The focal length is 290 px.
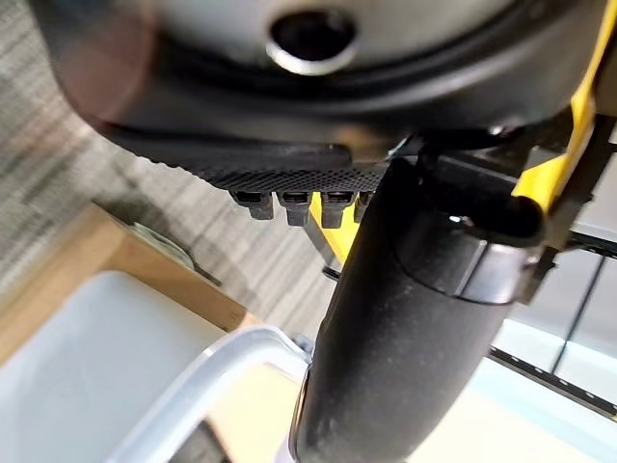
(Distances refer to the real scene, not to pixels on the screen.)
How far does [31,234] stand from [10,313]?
0.125 meters

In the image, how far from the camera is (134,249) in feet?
1.471

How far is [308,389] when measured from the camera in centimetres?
9.7

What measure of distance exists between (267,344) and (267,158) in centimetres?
22.8

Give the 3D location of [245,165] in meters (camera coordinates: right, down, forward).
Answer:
(-0.018, -0.018, 0.068)

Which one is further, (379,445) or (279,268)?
(279,268)

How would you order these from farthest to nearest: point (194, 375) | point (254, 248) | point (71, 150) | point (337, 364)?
point (254, 248) > point (71, 150) > point (194, 375) > point (337, 364)

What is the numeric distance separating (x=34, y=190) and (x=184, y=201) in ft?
0.797

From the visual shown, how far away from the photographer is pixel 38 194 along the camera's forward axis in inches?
18.37

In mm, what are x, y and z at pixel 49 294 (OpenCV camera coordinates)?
(-399, 74, 426)

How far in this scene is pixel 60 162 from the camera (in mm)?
474

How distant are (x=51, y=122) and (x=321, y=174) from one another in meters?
0.584

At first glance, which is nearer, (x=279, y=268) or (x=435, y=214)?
(x=435, y=214)

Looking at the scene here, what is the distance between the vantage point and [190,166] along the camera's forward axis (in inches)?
2.75

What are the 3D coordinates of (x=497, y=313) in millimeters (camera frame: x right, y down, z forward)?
(41, 16, 70)

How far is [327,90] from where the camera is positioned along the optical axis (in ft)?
0.162

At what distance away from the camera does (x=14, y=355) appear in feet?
1.252

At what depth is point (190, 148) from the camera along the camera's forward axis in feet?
0.197

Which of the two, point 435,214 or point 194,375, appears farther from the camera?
point 194,375

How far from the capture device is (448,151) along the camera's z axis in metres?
0.060

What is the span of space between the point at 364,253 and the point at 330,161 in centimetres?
2.4

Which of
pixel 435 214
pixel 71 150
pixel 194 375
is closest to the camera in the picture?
pixel 435 214

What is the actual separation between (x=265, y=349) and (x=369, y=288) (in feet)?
0.695
